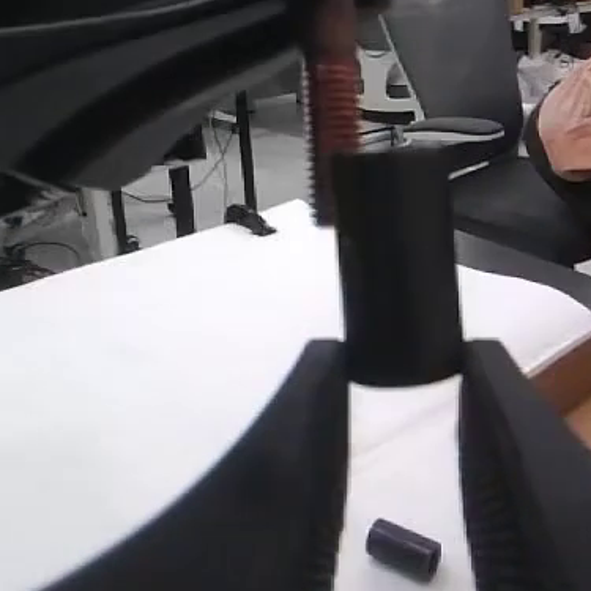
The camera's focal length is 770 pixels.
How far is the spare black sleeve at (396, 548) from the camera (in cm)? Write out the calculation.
True size: about 3.7 cm
Edges: (367, 536), (437, 566)
Size in the image = sqrt((437 - 367)^2 + (566 - 536)^2) = 76 px
Depth = focal length * true size / size in the image = 770 * 3.7 / 76 = 37.5 cm
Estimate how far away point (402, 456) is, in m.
0.460
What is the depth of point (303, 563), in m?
0.070
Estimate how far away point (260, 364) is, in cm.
56.2
